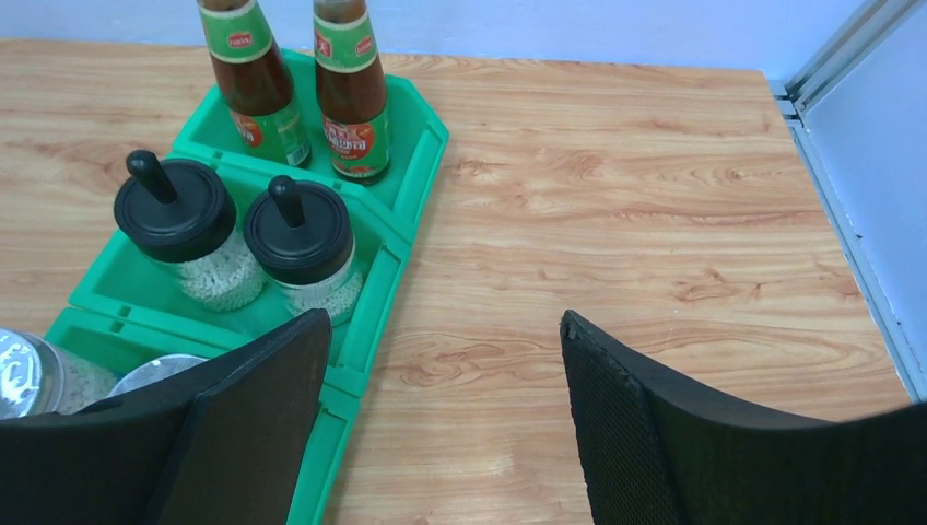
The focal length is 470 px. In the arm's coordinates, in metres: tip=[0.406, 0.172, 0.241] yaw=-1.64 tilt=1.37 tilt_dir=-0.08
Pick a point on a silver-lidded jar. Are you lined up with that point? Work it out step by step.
Silver-lidded jar: pixel (53, 382)
Where the gripper would land if lowered straight down: (427, 430)
Offset right in the image ≈ -0.162 m
Offset up in the image ≈ -0.006 m, ignoring height (the point only appears above the landing spot because of the viewpoint)
Image right, in the arm's axes = (cos(yaw), sin(yaw)) = (cos(-1.64), sin(-1.64)) = (-0.069, -0.998)
Image up, in the arm's axes = (-sin(yaw), cos(yaw)) = (0.998, -0.069)
Move = offset right · image right + offset up · image up = -0.162 · (-0.069, -0.998) + (-0.006) · (0.998, -0.069) = (0.005, 0.162) m
New position = tip + move = (0.406, 0.172) + (0.005, 0.162) = (0.411, 0.334) m
Distance to move = √(0.005² + 0.162²) = 0.162 m
Lined up (within 0.02 m)? 0.162 ≥ 0.02, so no
